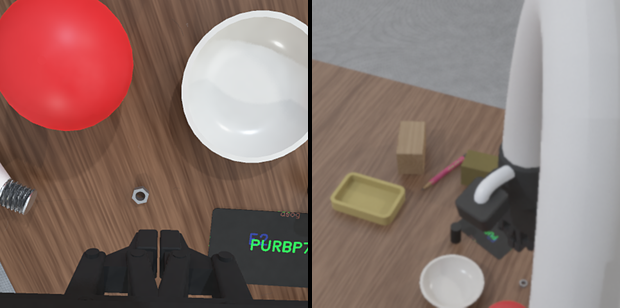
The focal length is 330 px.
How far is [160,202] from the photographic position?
0.702 feet

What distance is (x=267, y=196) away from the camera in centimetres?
21.1

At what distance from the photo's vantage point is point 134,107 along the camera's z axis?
200mm

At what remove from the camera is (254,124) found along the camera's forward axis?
197 mm

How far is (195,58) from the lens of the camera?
17.3 centimetres

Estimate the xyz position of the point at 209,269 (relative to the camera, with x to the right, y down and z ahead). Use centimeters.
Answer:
(1.8, 3.7, 10.6)

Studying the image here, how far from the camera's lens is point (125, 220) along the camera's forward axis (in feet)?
0.714

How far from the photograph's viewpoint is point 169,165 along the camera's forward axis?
208 millimetres

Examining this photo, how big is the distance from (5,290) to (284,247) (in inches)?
38.14

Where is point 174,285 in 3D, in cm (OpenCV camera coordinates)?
(0.6, 3.7, 9.2)

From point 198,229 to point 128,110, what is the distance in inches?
3.57

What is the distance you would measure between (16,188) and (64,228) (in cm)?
4.6

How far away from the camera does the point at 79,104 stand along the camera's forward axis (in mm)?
141

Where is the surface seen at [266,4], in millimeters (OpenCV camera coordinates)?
(63, -84, 185)

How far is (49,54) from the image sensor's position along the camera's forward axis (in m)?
0.129
